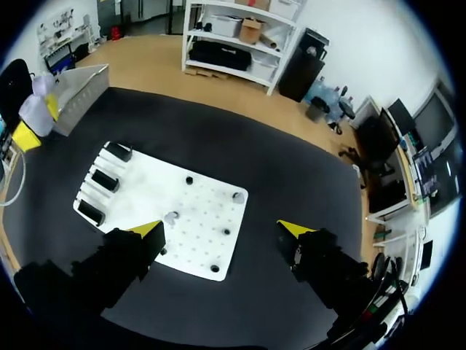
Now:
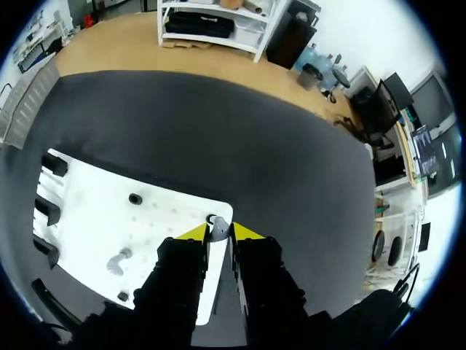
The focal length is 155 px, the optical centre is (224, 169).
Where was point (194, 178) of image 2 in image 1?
[225, 174]
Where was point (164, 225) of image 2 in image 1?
[206, 199]
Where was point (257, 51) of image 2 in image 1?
[270, 84]
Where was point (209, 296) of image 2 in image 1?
[228, 253]
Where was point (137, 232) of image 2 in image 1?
[187, 201]
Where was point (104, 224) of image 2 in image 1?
[161, 195]
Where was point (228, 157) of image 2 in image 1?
[247, 165]
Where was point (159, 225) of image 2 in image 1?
[202, 198]
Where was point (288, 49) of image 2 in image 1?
[299, 83]
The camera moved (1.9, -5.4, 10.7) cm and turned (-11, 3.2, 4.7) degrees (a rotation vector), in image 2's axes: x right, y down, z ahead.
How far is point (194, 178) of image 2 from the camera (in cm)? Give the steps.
In image 1: (225, 174)
Lens distortion: small
With the camera's turn undone = (225, 174) rotated by (11, -3.2, -4.7) degrees = (215, 144)
Shift in y = 144 - 178 = -34 px
Pixels from centre = 144 - 169 = -25 px
Depth = (focal length * move down - pixels from centre * move ahead) / shift = (155 * (-5.4) - (-25) * 10.7) / (-34) = (-837 - (-267.5)) / (-34) = -569.5 / (-34) = 16.8 cm
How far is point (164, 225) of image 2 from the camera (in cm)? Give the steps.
In image 1: (206, 199)
Lens distortion: too large to triangulate
Depth ~ 14.0 cm
